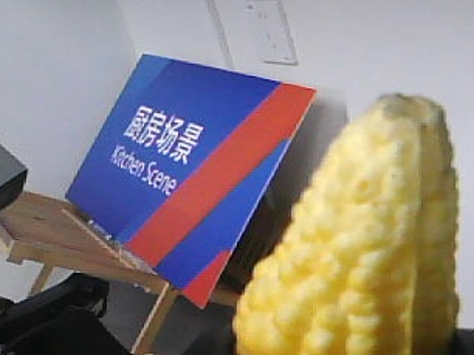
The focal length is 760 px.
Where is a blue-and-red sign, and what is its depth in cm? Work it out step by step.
Location: (175, 174)
Edges: (133, 254), (229, 71)
Apparent size = √((229 - 133)² + (254 - 71)²) = 207 px
Physical size ≈ 29.2 cm
Distance = focal length · physical size / apparent size = 760 · 29.2 / 207 = 107.2 cm
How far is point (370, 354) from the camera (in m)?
0.100
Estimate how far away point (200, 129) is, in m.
1.086
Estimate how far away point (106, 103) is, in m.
1.389
